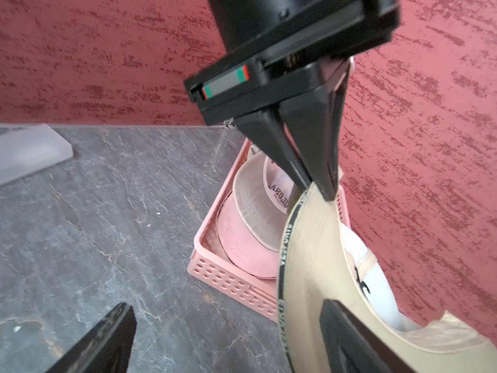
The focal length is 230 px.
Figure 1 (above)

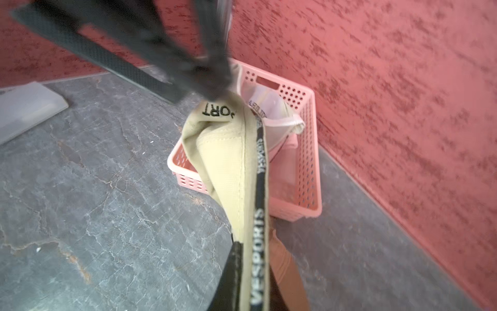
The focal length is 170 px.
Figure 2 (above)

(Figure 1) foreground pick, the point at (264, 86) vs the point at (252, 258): the point at (264, 86)
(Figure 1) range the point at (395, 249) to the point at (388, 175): 14.4 cm
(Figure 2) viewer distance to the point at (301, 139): 44.0 cm
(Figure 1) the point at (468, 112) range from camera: 39.8 cm
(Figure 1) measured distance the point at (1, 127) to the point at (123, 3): 30.3 cm
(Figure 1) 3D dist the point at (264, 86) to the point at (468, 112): 45.3 cm
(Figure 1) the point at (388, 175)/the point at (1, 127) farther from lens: the point at (388, 175)
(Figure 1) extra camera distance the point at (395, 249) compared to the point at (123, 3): 9.6 cm
